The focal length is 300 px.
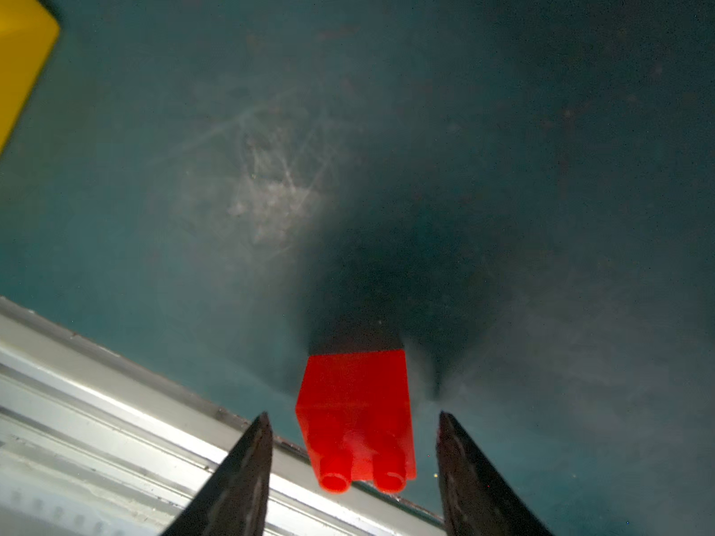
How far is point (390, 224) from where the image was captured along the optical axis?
0.077 meters

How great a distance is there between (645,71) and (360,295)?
0.075m

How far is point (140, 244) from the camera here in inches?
3.32

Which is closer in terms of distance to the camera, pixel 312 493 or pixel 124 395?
pixel 124 395

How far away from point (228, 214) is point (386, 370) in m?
0.061

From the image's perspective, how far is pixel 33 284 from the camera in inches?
3.68

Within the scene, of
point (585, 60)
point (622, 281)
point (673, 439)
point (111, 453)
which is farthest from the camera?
point (111, 453)

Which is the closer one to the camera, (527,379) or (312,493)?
(527,379)

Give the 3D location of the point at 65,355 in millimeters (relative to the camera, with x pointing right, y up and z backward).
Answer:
(-112, -31, -110)

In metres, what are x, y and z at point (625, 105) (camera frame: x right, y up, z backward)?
(0.054, 0.031, -0.063)

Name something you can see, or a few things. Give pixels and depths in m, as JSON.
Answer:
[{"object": "red brick", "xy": [355, 394], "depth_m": 0.084}]

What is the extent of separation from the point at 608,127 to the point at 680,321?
5.8 cm

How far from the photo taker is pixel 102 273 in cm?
9.0

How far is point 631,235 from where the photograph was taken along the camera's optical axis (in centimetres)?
7.5

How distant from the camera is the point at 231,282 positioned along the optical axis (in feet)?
0.290

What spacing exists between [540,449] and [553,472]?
15 mm

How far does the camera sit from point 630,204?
0.072m

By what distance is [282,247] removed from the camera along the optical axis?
8.2cm
